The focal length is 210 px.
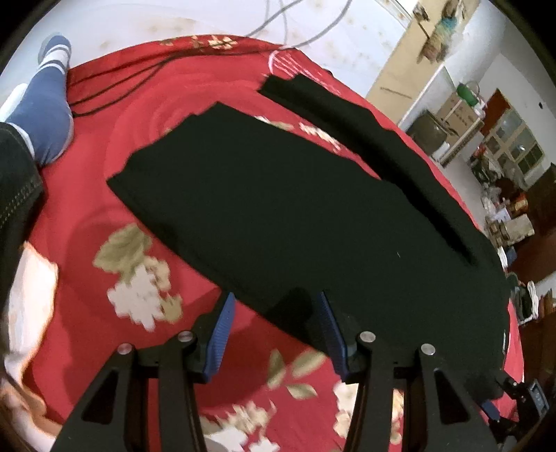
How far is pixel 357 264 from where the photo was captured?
0.476 feet

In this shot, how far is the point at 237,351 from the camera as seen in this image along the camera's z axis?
10.2 cm

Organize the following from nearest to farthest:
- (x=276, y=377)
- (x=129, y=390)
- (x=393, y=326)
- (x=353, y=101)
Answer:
(x=129, y=390) < (x=276, y=377) < (x=393, y=326) < (x=353, y=101)

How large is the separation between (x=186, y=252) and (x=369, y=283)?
0.125 m

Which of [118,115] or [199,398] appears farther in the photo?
[118,115]

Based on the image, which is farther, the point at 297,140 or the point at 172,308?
the point at 297,140

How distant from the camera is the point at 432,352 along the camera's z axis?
57 mm

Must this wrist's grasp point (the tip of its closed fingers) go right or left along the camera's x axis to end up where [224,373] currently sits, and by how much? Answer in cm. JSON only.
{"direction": "left", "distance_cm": 2.6}

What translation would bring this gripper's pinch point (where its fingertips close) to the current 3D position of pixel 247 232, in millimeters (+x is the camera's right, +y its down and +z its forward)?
(-17, -39, 1)

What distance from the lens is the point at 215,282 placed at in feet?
0.380

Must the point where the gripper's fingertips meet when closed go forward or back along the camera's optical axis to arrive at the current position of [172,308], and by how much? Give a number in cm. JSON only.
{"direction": "back", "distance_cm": 2.7}

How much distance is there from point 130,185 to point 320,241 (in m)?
0.142

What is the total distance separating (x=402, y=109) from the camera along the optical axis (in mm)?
1087

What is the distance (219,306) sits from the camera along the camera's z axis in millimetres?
98

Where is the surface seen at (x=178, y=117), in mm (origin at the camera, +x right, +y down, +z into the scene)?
(-96, -121, 171)

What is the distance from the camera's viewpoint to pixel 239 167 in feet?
0.509

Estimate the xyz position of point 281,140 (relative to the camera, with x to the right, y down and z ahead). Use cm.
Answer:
(0.7, -9.2, 18.5)

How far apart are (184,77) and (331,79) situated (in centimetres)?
38.3

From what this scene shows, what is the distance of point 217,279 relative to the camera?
0.382 feet

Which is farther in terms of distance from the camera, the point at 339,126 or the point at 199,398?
the point at 339,126

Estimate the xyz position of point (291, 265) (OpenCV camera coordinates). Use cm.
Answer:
(1.0, 1.6, 13.0)

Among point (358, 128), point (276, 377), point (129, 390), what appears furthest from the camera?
point (358, 128)

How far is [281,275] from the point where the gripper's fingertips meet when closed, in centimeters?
1.5

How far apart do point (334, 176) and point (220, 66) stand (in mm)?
256

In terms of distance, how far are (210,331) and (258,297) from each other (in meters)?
0.041

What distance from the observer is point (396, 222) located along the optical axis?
17.9 centimetres

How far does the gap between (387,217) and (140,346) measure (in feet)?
0.698
